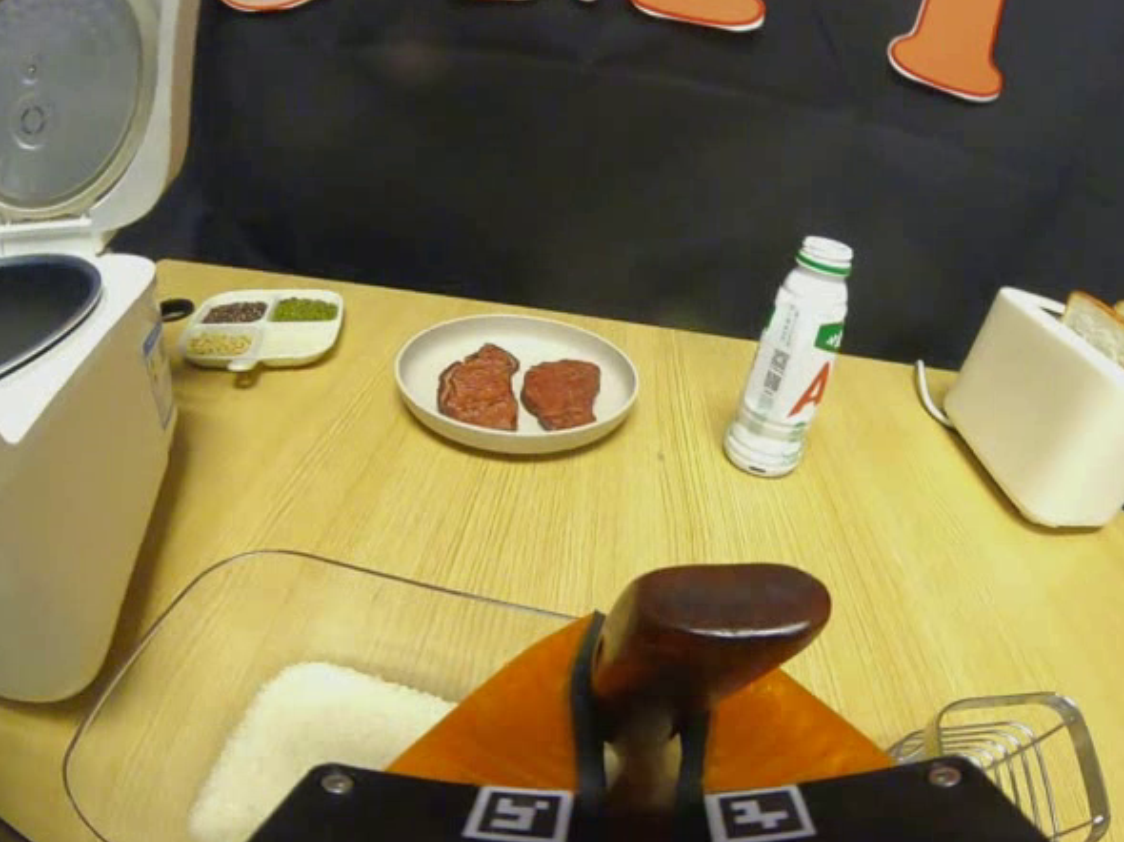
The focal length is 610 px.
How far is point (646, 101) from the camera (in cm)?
63.5
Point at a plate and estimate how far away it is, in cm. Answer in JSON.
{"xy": [547, 341], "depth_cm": 59.6}
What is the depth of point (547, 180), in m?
0.69
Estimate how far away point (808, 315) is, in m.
0.40
